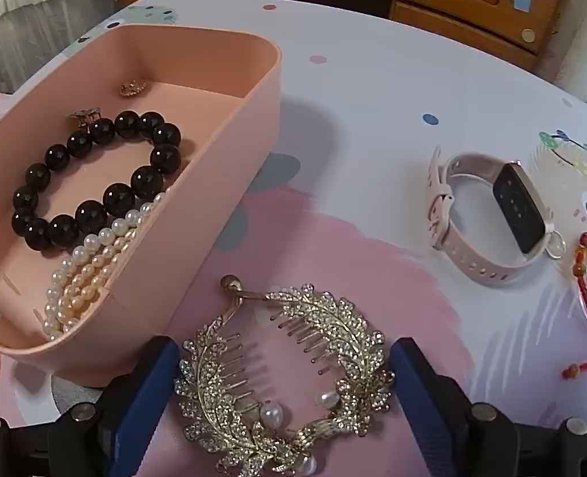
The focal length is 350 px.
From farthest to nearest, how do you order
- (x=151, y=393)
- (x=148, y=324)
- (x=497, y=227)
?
(x=497, y=227)
(x=148, y=324)
(x=151, y=393)

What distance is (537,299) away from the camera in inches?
5.35

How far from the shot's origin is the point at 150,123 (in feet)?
0.550

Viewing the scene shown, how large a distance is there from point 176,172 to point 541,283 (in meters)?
0.189

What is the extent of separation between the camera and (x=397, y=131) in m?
0.189

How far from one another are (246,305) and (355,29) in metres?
0.250

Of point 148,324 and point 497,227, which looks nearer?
point 148,324

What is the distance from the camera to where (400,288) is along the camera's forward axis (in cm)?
13.8

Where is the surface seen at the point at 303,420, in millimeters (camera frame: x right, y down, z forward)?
(4, 63, 111)

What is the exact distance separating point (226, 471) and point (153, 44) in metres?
0.226

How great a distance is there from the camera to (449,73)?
0.230 m

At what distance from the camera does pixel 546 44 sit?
1.662 ft

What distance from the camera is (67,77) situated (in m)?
0.158

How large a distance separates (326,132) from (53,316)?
0.162 meters

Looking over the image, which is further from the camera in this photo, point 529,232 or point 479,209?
point 479,209

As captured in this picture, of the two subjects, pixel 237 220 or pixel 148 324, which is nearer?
pixel 148 324

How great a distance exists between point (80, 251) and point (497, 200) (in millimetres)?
205

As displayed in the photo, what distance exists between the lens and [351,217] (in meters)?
0.156

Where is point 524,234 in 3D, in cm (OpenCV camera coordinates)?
(11.1, -0.2, 14.3)

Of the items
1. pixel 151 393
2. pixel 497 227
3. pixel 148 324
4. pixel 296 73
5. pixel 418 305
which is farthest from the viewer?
pixel 296 73

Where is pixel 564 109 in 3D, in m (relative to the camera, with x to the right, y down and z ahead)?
(0.241, -0.114, 0.227)

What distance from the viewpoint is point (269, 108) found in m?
0.151

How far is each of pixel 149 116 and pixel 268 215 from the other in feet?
0.283
